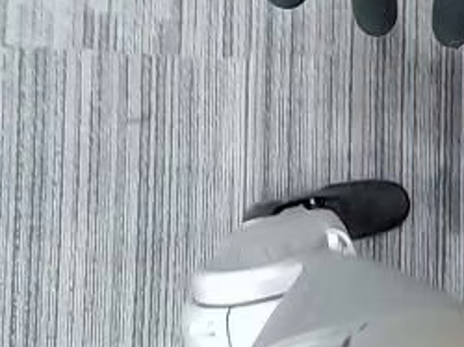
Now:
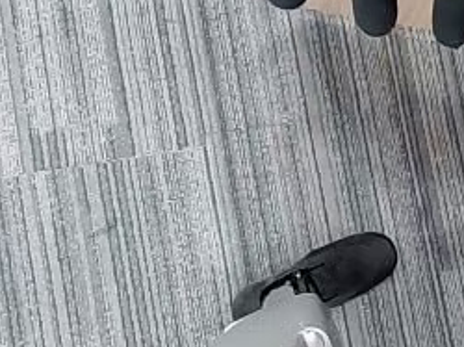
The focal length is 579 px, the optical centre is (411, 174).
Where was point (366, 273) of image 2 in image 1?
[377, 217]
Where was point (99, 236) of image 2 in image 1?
[131, 124]
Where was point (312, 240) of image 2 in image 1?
[332, 175]
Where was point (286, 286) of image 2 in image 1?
[301, 207]
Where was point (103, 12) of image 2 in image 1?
out of view
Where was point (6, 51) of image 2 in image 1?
out of view
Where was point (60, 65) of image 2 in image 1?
out of view
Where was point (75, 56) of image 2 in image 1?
out of view
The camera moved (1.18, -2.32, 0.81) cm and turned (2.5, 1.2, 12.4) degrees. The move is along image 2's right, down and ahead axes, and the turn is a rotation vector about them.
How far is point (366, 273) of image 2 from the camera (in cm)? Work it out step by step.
Match in image 1: (377, 217)
Lens distortion: small
With the camera's turn undone = (377, 217) rotated by (-2.5, -1.2, -12.4) degrees = (378, 250)
Disparity in y = 250 - 273 = -23 px
Pixels from centre = 250 - 174 = 76 px
Depth = (focal length * move down - pixels from centre * move ahead) / disparity = (579 * (-2.32) - 76 * 0.81) / (-23) = (-1343.28 - 61.56) / (-23) = -1404.84 / (-23) = 61.1 cm
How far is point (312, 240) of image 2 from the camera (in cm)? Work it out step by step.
Match in image 1: (332, 175)
Lens distortion: small
With the camera's turn undone = (332, 175) rotated by (-2.5, -1.2, -12.4) degrees = (324, 218)
Disparity in y = 218 - 240 = -22 px
Pixels from centre = 218 - 174 = 44 px
Depth = (focal length * move down - pixels from centre * move ahead) / disparity = (579 * (-2.32) - 44 * 0.81) / (-22) = (-1343.28 - 35.64) / (-22) = -1378.92 / (-22) = 62.7 cm
